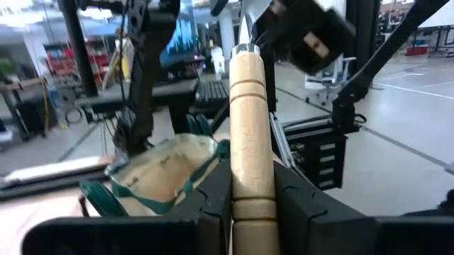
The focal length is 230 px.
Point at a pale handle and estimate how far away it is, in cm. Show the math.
Location: (250, 127)
Edges: (229, 150), (271, 149)
Size in the image = √((271 - 229)² + (150 - 149)²) = 42 px
Real size ≈ 1.7 cm
Distance from the camera = focal length · real size / size in the image = 230 · 1.7 / 42 = 9.3 cm
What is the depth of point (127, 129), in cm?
51.7
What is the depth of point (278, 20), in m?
0.21
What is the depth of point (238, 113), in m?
0.10
